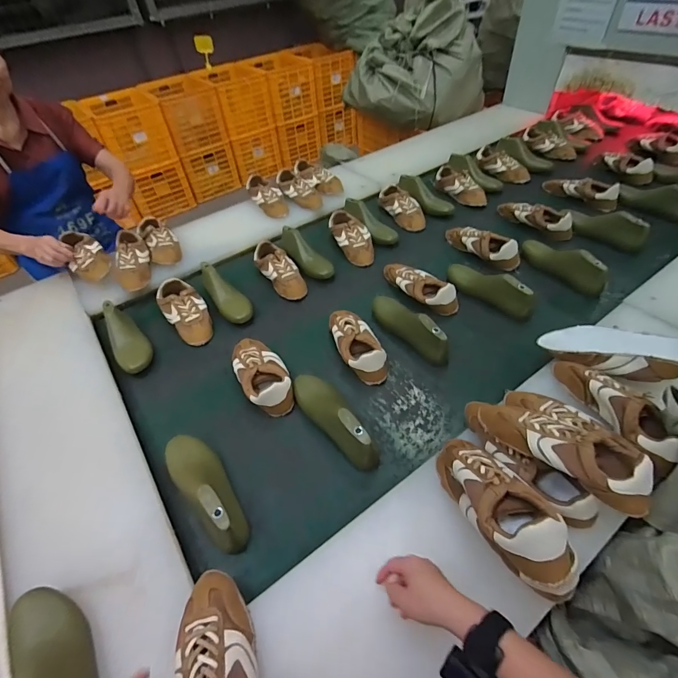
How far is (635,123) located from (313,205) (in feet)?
5.112

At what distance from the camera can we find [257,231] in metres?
1.229

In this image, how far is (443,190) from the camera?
137.2cm

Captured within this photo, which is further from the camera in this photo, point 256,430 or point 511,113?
point 511,113

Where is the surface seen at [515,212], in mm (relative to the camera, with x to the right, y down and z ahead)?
(549, -393, 1183)

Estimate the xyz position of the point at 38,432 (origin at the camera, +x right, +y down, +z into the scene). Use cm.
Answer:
(-56.1, 17.5, 71.1)

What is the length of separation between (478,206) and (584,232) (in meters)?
0.334

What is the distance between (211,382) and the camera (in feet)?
2.793

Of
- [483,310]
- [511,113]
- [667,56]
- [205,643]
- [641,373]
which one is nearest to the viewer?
[205,643]

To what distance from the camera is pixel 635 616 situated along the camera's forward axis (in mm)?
525

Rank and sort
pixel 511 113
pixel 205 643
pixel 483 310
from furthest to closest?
pixel 511 113 → pixel 483 310 → pixel 205 643

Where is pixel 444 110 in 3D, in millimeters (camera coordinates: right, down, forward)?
(476, -1035, 1720)

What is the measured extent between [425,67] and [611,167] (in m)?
0.869

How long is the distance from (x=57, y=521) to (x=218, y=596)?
0.308m

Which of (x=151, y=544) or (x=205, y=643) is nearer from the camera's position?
(x=205, y=643)

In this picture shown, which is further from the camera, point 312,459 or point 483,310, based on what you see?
point 483,310

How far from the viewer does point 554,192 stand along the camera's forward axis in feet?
4.339

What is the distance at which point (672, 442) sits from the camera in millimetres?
552

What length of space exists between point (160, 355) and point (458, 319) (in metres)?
0.732

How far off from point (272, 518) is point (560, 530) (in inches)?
16.50

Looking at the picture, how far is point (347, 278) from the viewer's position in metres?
1.087

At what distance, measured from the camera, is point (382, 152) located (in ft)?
5.190

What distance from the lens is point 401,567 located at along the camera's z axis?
18.95 inches
